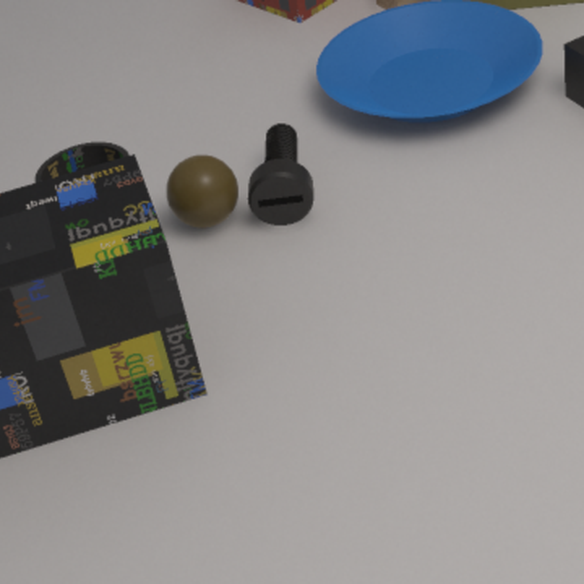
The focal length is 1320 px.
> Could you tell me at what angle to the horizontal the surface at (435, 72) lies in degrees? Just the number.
0
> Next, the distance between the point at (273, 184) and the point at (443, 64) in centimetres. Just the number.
18.9
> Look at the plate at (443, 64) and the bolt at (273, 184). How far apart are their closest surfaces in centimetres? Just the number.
3.6
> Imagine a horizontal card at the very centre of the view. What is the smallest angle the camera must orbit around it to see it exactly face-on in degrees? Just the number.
51
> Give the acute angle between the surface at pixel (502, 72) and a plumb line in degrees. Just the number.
60
